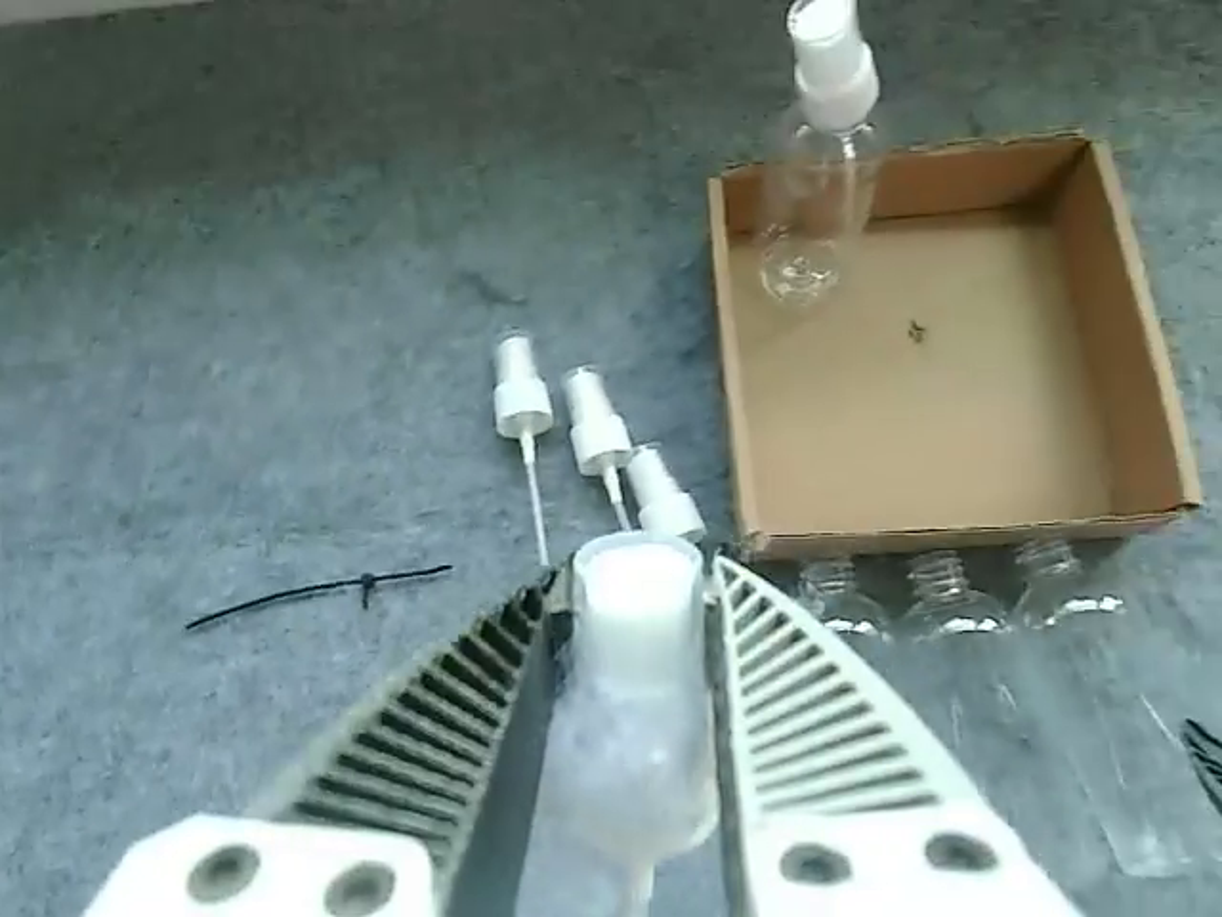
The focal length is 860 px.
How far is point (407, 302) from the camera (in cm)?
38.3
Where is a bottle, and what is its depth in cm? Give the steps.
Location: (821, 176)
Opposite edges: (775, 147), (879, 162)
Apparent span = sqrt((879 - 775)^2 + (162 - 147)^2) = 105 px
Actual span: about 3.6 cm
Depth = focal length * actual span / apparent span = 860 * 3.6 / 105 = 29.5 cm
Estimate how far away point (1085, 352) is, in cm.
34.2
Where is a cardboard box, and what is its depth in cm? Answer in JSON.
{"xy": [978, 392], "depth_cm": 34.3}
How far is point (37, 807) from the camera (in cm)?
32.7
